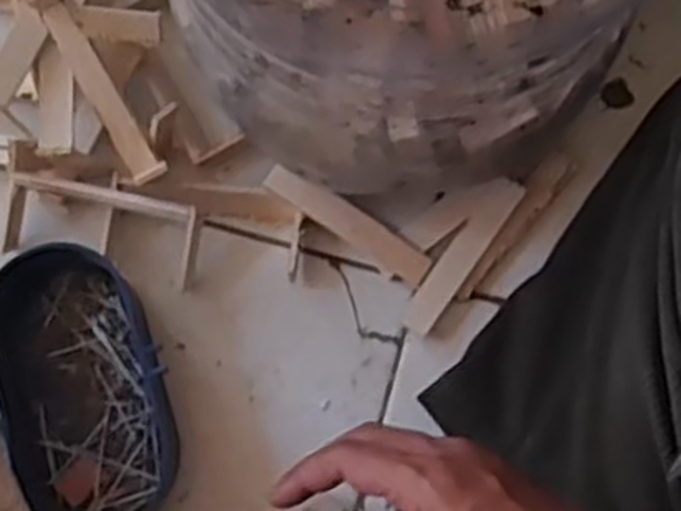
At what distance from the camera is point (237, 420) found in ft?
1.859

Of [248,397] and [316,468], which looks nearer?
[316,468]

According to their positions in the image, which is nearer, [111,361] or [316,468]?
[316,468]

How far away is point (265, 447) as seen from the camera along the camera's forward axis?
56.2cm

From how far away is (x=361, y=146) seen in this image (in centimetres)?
46.3

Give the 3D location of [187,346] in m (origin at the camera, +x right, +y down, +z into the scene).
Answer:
(-0.088, 0.052, 0.573)

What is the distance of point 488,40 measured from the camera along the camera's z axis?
1.514ft

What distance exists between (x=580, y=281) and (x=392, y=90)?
0.559 feet

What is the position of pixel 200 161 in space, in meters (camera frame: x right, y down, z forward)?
(-0.082, -0.055, 0.576)

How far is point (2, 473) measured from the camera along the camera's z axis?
1.622ft

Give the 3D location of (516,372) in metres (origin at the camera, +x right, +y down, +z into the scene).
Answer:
(0.098, 0.065, 0.556)

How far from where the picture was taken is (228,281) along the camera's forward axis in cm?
57.9

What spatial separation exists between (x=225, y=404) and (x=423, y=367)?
115 mm

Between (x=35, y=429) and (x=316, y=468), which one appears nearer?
(x=316, y=468)

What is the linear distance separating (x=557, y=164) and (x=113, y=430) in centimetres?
29.7

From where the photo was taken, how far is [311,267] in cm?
58.0

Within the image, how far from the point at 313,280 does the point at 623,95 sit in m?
0.218

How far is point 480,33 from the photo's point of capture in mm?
462

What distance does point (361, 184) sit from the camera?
50.9 cm

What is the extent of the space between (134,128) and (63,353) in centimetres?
13.5
